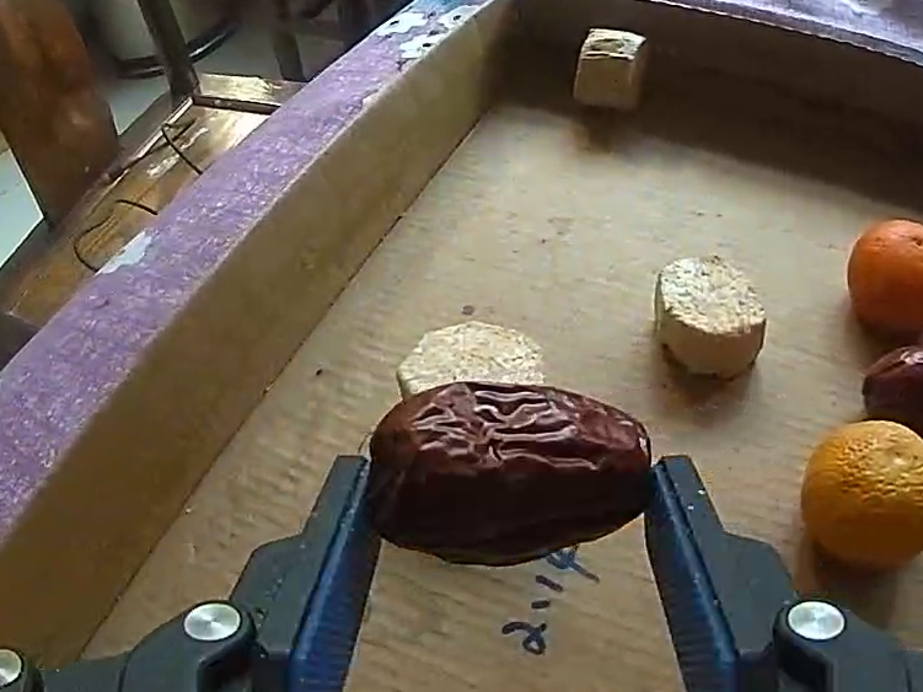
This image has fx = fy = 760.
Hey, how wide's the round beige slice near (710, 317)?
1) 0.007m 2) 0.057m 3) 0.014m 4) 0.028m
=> 4
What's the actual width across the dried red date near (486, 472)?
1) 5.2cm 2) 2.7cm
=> 2
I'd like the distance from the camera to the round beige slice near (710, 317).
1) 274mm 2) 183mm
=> 2
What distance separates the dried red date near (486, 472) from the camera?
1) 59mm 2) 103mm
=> 2
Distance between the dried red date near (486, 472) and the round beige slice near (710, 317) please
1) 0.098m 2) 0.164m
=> 1
